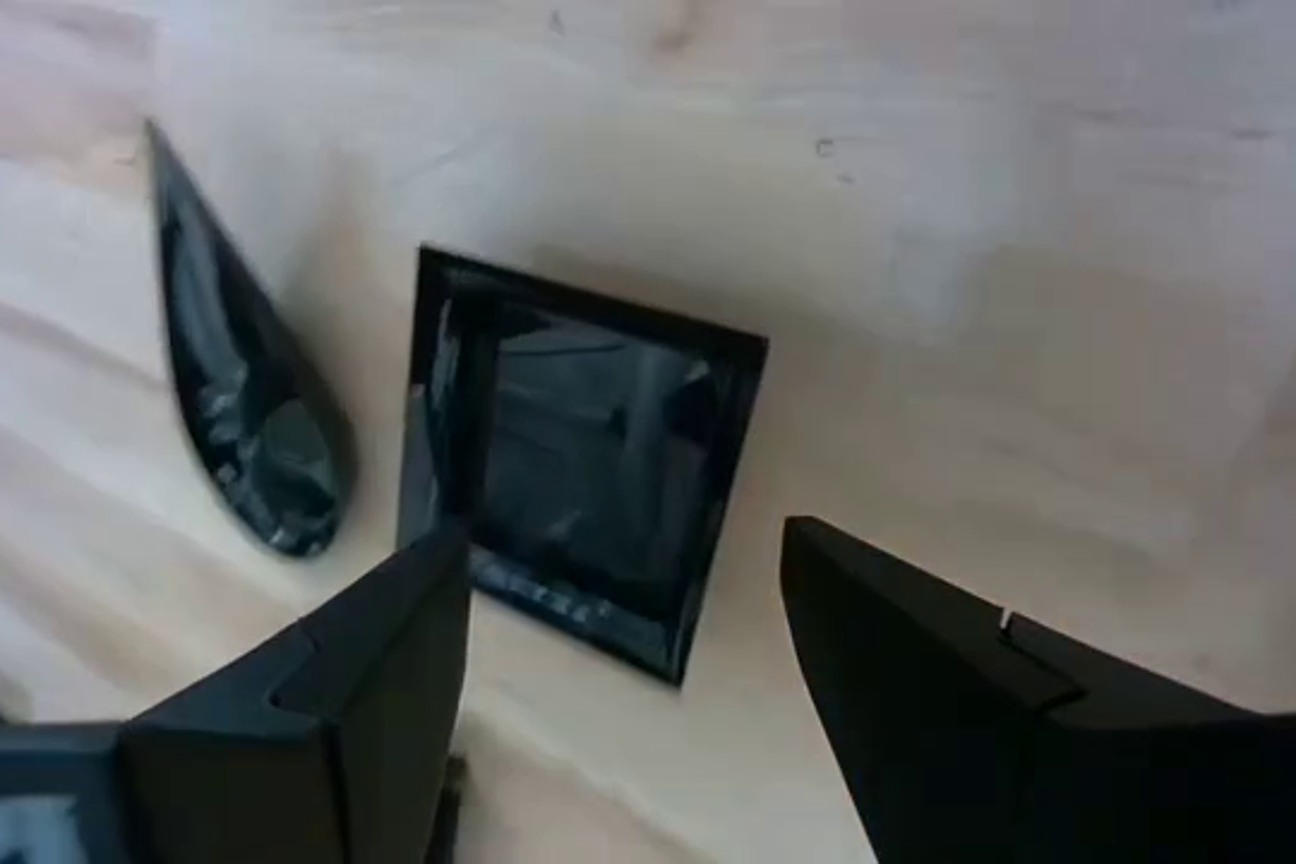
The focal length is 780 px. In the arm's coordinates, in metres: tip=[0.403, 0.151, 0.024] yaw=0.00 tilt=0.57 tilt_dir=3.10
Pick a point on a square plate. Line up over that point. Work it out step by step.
Square plate: pixel (582, 462)
Going straight down, the gripper lands at: (708, 498)
Offset right in the picture ≈ -0.023 m
Offset up in the picture ≈ 0.002 m
Picture right, in the arm's axes = (cos(yaw), sin(yaw)) = (cos(0.00), sin(0.00)) = (1.000, 0.000)
Picture up, in the arm's axes = (-sin(yaw), cos(yaw)) = (0.000, 1.000)
Move = offset right * picture right + offset up * picture up = -0.023 * (1.000, 0.000) + 0.002 * (0.000, 1.000) = (-0.023, 0.002) m
Target = tip + move = (0.403, 0.151) + (-0.023, 0.002) = (0.380, 0.153) m
Distance to move = sqrt((-0.023)^2 + 0.002^2) = 0.023 m
Already lined up (within 0.02 m)? 0.023 >= 0.02, so no
